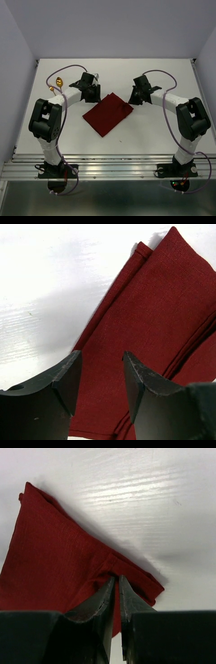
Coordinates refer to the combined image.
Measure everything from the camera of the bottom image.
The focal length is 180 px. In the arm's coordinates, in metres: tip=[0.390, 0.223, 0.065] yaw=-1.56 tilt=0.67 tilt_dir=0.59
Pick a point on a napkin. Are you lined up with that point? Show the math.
Napkin: pixel (55, 565)
Where the gripper would land, going straight down: (130, 567)
Offset right in the image ≈ -0.098 m
Offset up in the image ≈ -0.011 m
Image right, in the arm's axes = (cos(yaw), sin(yaw)) = (cos(-1.56), sin(-1.56)) = (0.011, -1.000)
Image up, in the arm's axes = (-sin(yaw), cos(yaw)) = (1.000, 0.011)
Move = offset right * image right + offset up * image up = -0.098 * (0.011, -1.000) + (-0.011) * (1.000, 0.011) = (-0.012, 0.098) m
New position = tip + move = (0.390, 0.223) + (-0.012, 0.098) = (0.378, 0.321) m
Length of the move = sqrt((-0.012)^2 + 0.098^2) = 0.099 m
Lined up (within 0.02 m)? 0.099 >= 0.02, so no
